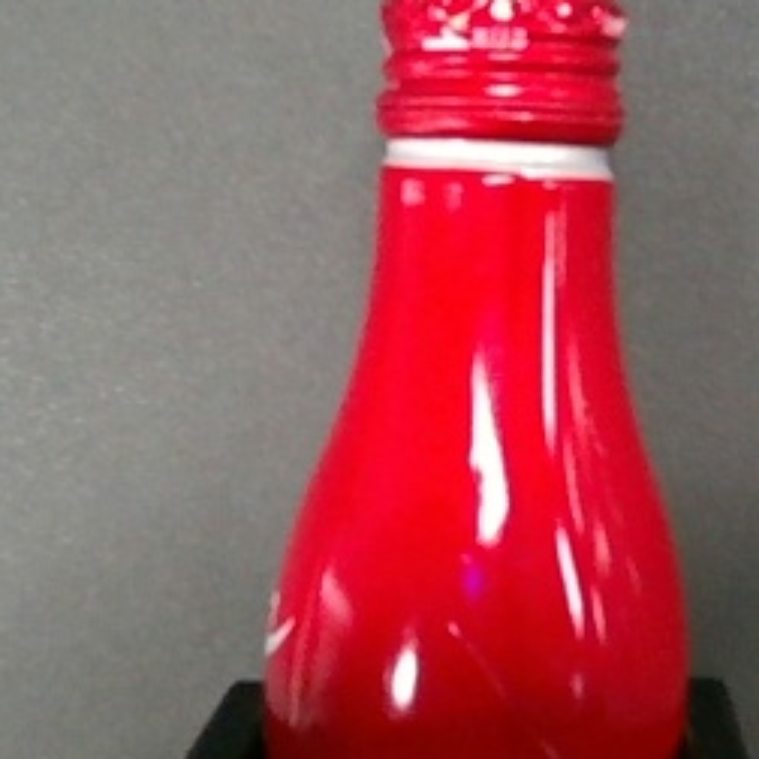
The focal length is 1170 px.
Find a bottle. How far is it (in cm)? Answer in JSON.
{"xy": [477, 637], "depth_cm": 11.7}
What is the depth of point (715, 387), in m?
0.156
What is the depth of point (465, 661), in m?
0.117
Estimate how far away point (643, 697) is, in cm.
12.3
